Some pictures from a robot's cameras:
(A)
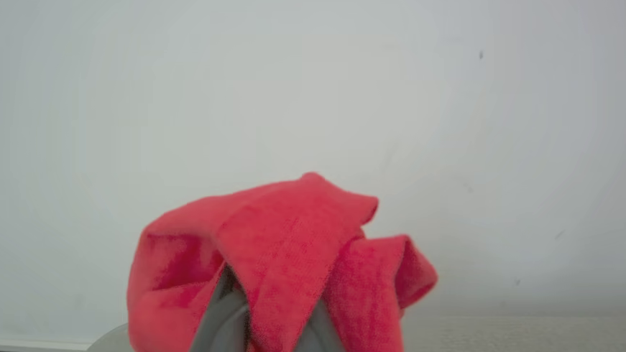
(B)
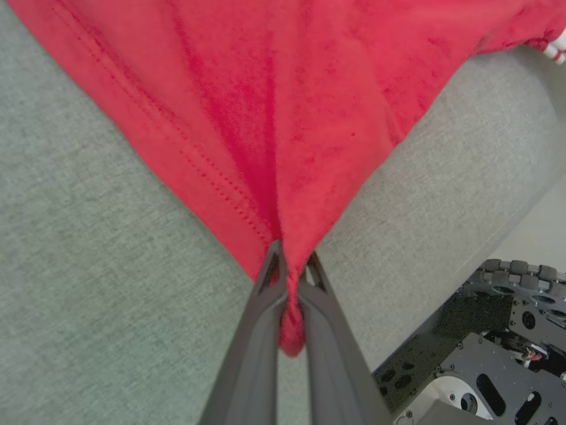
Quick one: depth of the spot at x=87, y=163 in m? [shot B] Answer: The spot at x=87, y=163 sits 0.093 meters from the camera.
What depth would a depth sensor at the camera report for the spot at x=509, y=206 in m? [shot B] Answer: From the lens, the spot at x=509, y=206 is about 0.158 meters away.
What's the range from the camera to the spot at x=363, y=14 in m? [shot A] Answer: The spot at x=363, y=14 lies at roughly 0.404 meters from the camera.
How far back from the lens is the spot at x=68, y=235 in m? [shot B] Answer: The distance from the camera to the spot at x=68, y=235 is 0.088 meters.
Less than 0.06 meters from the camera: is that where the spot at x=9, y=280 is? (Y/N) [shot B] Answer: N
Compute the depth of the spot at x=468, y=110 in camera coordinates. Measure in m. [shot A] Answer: Seen from the camera, the spot at x=468, y=110 lies at a depth of 0.453 meters.
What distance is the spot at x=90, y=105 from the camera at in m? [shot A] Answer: Relative to the camera, the spot at x=90, y=105 sits at a depth of 0.442 meters.
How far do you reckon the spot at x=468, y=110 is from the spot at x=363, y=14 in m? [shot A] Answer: The spot at x=468, y=110 and the spot at x=363, y=14 sit about 0.169 meters from each other.
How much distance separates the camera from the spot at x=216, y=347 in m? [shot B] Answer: The depth of the spot at x=216, y=347 is 0.103 meters.
